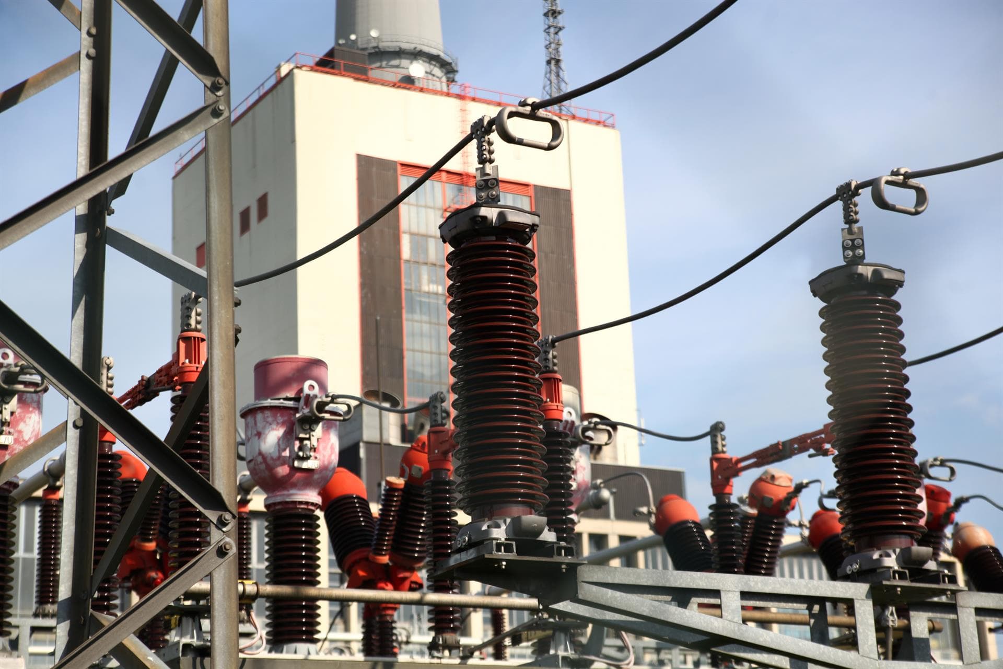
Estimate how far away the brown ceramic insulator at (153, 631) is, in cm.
1227.3
